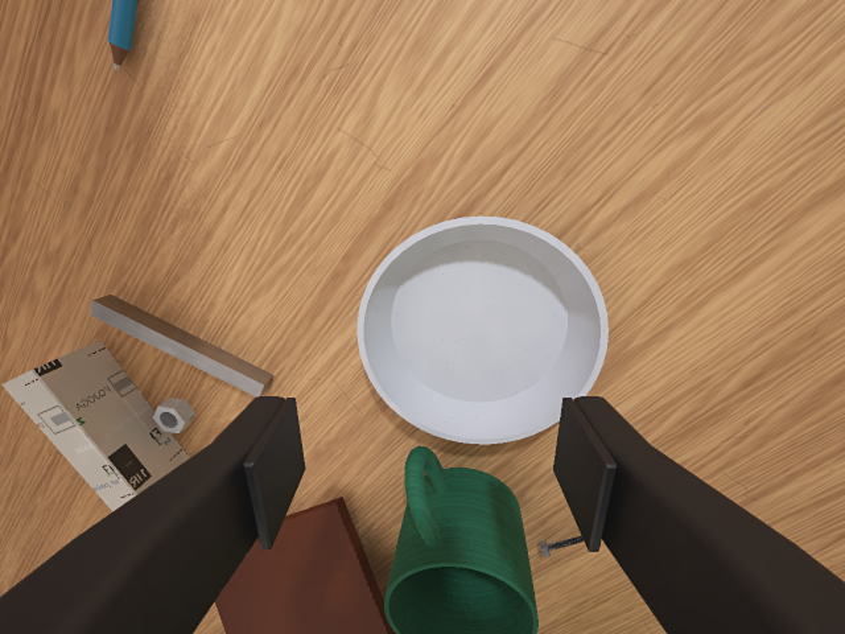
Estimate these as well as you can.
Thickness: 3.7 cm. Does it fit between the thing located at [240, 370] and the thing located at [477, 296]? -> yes
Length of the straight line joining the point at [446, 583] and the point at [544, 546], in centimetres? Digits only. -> 6.7
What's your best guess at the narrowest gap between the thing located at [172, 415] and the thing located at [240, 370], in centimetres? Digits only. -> 3.9
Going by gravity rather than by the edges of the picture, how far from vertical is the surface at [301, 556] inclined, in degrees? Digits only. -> 69
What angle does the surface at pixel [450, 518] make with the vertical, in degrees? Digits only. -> 1
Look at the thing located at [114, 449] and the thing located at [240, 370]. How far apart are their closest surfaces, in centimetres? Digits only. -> 2.4
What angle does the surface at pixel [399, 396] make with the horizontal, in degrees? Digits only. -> 67
